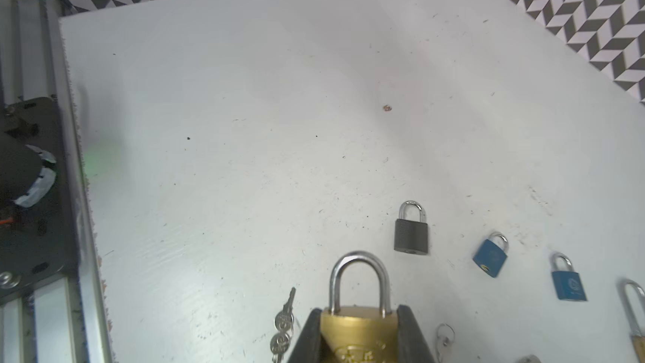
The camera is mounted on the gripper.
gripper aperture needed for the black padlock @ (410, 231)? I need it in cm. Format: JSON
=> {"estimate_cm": 3.1}
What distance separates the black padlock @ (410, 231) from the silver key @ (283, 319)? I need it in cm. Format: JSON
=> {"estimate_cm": 13.5}
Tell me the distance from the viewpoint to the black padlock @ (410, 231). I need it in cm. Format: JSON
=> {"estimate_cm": 24.4}
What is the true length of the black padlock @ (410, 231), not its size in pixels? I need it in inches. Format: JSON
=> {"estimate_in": 2.2}
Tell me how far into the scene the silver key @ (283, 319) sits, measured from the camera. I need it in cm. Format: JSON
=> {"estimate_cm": 20.7}
